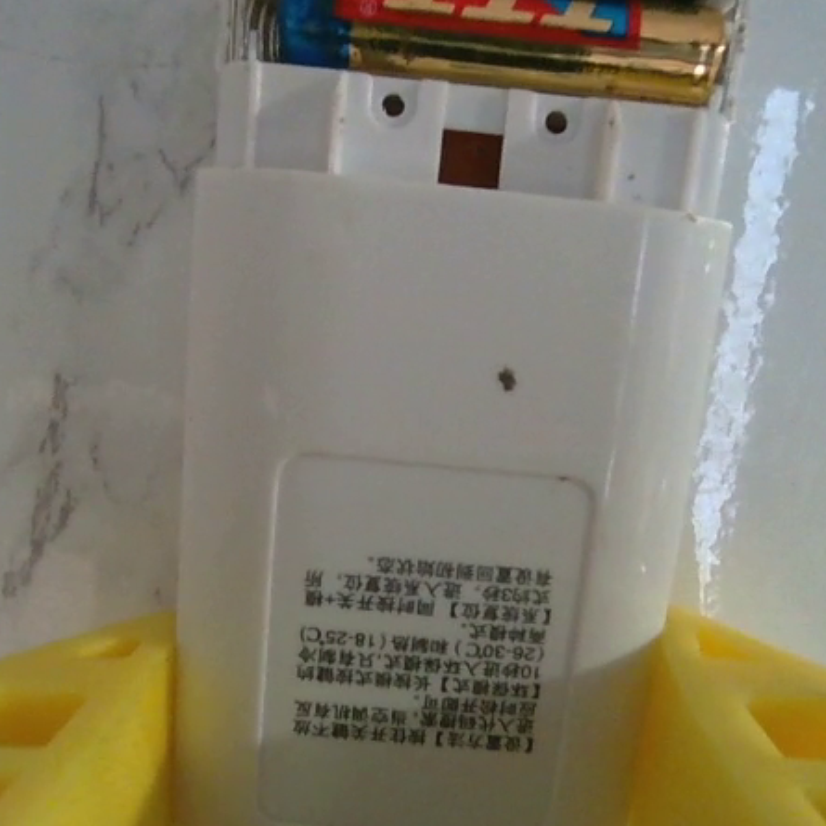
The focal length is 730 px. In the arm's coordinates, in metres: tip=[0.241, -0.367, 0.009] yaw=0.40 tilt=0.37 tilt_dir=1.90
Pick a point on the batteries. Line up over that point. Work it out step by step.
Batteries: at (533, 41)
Going straight down, the gripper lands at: (407, 654)
Error right in the image ~ 0.010 m
Error up in the image ~ 0.068 m
Image right, in the arm's axes = (cos(yaw), sin(yaw)) = (cos(0.40), sin(0.40)) = (0.921, 0.389)
Image up, in the arm's axes = (-sin(yaw), cos(yaw)) = (-0.389, 0.921)
Move = error right * image right + error up * image up = 0.010 * (0.921, 0.389) + 0.068 * (-0.389, 0.921) = (-0.017, 0.067) m
New position = tip + move = (0.241, -0.367) + (-0.017, 0.067) = (0.224, -0.300) m
Length of the move = sqrt((-0.017)**2 + 0.067**2) = 0.069 m
Already lined up (within 0.02 m)? 0.069 >= 0.02, so no
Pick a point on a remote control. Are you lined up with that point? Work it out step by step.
Remote control: at (440, 357)
Going straight down, the gripper lands at: (407, 654)
Error right in the image ~ 0.002 m
Error up in the image ~ 0.040 m
Image right, in the arm's axes = (cos(yaw), sin(yaw)) = (cos(0.40), sin(0.40)) = (0.921, 0.389)
Image up, in the arm's axes = (-sin(yaw), cos(yaw)) = (-0.389, 0.921)
Move = error right * image right + error up * image up = 0.002 * (0.921, 0.389) + 0.040 * (-0.389, 0.921) = (-0.014, 0.038) m
New position = tip + move = (0.241, -0.367) + (-0.014, 0.038) = (0.227, -0.329) m
Length of the move = sqrt((-0.014)**2 + 0.038**2) = 0.040 m
Lined up (within 0.02 m)? 0.040 >= 0.02, so no
